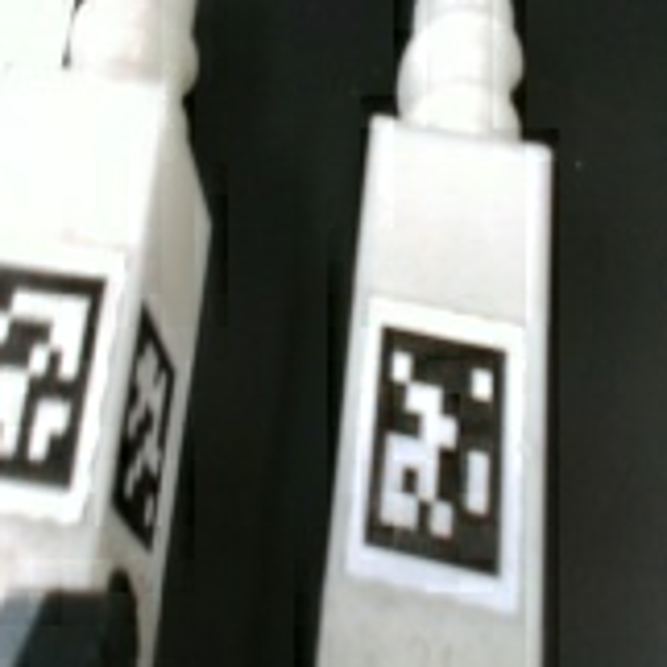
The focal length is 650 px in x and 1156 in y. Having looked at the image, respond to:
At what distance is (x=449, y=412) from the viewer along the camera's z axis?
97 millimetres

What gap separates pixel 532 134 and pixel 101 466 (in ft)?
0.312

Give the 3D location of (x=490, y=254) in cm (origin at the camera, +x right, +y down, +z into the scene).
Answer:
(2.5, -0.7, 10.2)

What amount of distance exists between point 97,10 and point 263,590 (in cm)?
6.8

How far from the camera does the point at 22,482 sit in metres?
0.099

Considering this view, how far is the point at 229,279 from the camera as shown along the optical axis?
0.451ft

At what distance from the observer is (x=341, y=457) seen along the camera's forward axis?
0.097m

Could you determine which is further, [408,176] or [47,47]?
[47,47]

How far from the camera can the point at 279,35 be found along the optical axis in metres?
0.151

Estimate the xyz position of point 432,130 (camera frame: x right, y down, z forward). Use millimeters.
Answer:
(17, -19, 108)

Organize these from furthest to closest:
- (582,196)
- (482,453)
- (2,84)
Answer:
(582,196), (2,84), (482,453)

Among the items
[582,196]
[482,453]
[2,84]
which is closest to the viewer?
[482,453]

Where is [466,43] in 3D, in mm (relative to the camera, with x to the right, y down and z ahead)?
(24, -30, 117)

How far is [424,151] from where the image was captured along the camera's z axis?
10.7 cm

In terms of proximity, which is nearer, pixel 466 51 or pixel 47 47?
pixel 466 51

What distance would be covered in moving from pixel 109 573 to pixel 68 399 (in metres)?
0.016

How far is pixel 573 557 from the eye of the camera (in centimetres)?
12.0

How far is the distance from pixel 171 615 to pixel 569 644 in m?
0.072

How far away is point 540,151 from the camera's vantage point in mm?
105

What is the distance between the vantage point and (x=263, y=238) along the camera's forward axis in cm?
13.9

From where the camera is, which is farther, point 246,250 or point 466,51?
point 246,250

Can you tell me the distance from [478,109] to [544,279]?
0.023 metres

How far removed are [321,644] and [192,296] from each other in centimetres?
5.5
